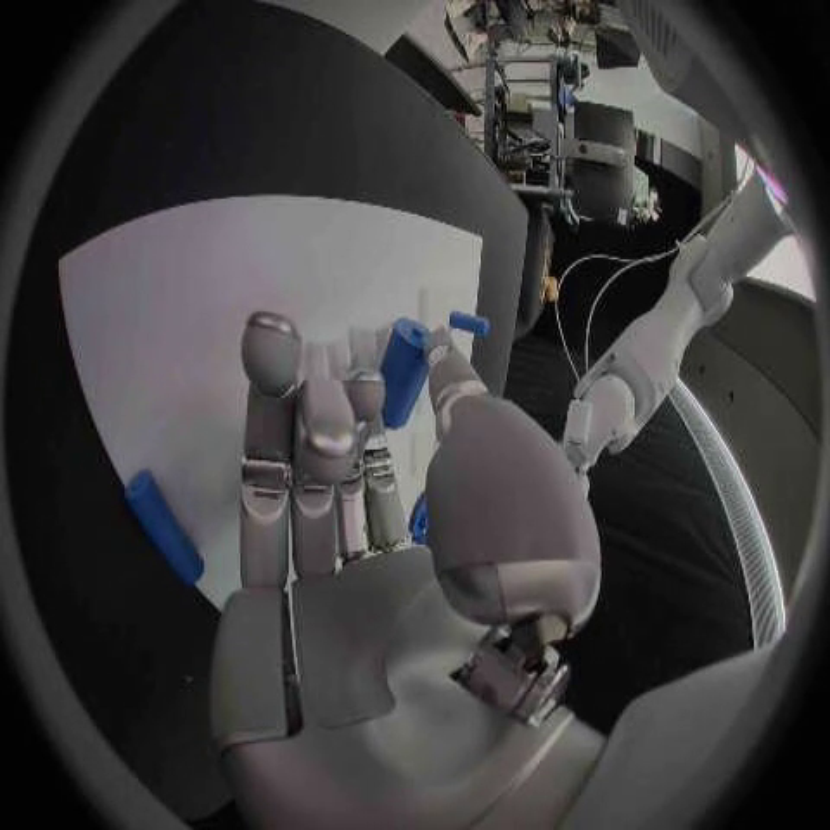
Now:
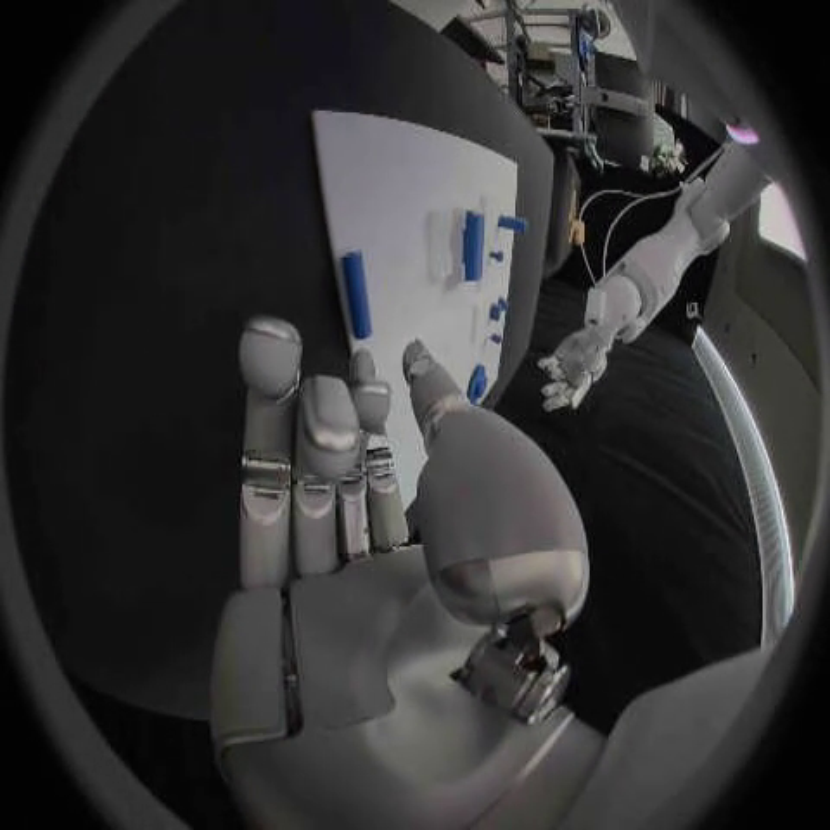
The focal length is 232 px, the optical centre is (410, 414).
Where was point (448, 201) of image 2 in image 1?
[349, 317]
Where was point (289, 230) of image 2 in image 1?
[69, 475]
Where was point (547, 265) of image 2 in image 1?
[519, 327]
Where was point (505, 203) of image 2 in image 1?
[462, 285]
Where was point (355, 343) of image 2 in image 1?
[200, 580]
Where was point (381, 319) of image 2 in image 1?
[235, 539]
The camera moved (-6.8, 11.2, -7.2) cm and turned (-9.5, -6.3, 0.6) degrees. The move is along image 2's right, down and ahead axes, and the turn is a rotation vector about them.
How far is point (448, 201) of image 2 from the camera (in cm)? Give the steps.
Match in image 1: (349, 317)
Lens distortion: too large to triangulate
Depth ≈ 21.1 cm
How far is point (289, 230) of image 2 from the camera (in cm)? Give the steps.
Match in image 1: (69, 475)
Lens distortion: too large to triangulate
Depth ≈ 12.0 cm
